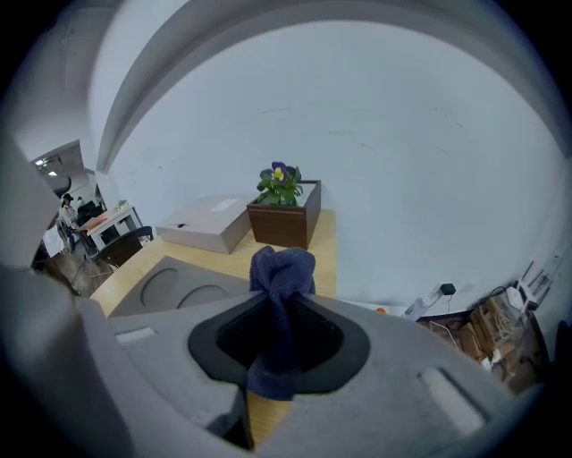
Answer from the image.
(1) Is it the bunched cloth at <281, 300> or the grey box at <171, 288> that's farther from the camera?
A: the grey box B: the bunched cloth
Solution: A
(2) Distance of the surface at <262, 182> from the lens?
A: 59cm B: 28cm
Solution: B
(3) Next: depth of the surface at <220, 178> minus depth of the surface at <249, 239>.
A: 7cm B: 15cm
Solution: B
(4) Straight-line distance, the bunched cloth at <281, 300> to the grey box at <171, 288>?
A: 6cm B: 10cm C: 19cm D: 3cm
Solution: C
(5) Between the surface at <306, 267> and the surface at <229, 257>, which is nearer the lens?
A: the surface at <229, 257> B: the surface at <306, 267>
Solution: B
